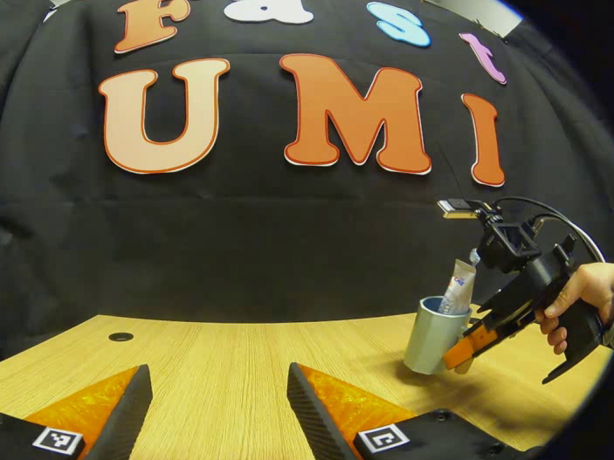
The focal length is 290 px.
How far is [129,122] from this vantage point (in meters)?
0.49

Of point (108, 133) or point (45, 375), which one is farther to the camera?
point (108, 133)

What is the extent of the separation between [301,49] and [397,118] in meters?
0.29

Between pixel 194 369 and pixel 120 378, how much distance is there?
12.53 inches

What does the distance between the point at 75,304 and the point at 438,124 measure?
1068mm

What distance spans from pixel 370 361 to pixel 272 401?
0.20 m

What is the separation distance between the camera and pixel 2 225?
1.078 feet

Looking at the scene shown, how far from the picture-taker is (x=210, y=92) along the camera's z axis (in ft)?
1.73

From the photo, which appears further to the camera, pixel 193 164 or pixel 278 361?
pixel 193 164

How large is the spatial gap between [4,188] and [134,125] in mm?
352

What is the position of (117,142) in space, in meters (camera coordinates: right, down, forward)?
(-0.402, -0.237, 0.490)

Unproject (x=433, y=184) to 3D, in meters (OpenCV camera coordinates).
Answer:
(0.332, -0.131, 0.658)

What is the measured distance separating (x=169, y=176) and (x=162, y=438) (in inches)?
21.02

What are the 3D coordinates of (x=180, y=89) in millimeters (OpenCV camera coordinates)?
(-257, -376, 518)

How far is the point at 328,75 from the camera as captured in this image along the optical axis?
0.58 meters

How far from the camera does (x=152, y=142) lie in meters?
0.51

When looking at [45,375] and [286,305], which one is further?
[286,305]

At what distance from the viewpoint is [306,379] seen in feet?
0.40

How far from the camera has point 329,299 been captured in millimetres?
631

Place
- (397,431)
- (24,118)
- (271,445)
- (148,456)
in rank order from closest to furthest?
(397,431) < (148,456) < (271,445) < (24,118)

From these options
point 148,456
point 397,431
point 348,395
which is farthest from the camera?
point 148,456

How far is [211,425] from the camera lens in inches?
8.89

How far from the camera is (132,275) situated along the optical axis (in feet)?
1.71
